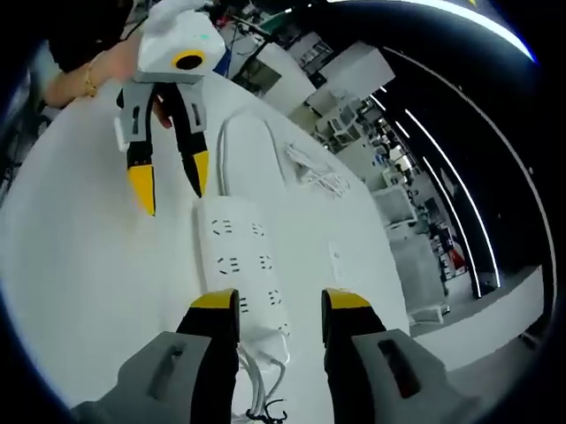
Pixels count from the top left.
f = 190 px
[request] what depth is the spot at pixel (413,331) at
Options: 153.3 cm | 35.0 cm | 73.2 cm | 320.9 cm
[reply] 153.3 cm
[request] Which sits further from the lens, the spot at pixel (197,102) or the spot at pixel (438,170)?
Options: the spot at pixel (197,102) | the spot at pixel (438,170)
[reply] the spot at pixel (438,170)
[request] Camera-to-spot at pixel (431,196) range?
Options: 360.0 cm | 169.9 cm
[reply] 360.0 cm
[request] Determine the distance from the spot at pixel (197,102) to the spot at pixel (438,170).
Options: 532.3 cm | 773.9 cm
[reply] 532.3 cm
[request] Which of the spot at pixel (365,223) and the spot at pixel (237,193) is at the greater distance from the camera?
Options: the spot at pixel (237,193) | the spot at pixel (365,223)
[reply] the spot at pixel (365,223)
